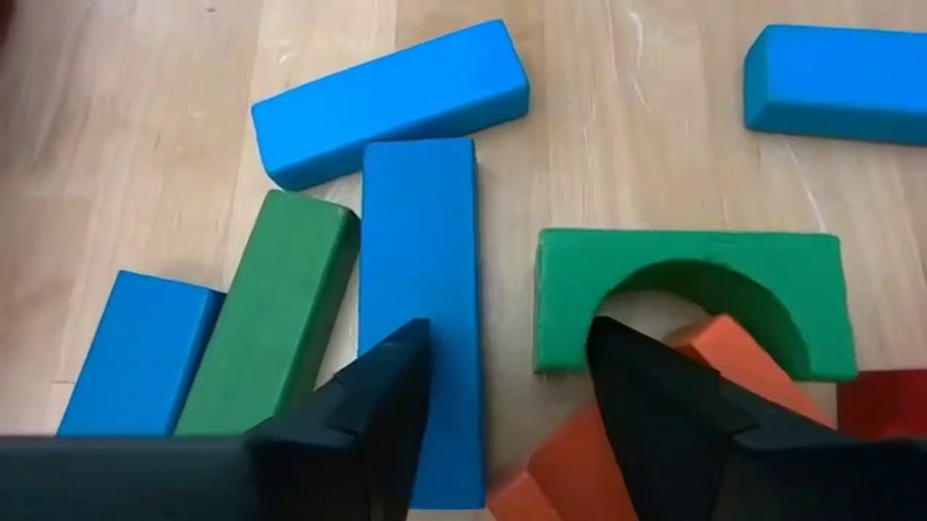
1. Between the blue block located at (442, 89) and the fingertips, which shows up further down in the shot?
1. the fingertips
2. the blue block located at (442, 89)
1. the fingertips
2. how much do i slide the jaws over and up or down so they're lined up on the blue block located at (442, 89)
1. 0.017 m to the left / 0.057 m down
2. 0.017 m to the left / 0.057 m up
2. 0.017 m to the left / 0.057 m up
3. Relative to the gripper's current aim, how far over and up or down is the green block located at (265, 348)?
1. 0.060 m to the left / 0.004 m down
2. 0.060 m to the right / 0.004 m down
1. 0.060 m to the left / 0.004 m down
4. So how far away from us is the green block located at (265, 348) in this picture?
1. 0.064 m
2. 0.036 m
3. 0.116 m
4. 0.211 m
3. 0.116 m
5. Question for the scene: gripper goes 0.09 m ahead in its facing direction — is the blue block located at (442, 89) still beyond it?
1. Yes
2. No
2. No
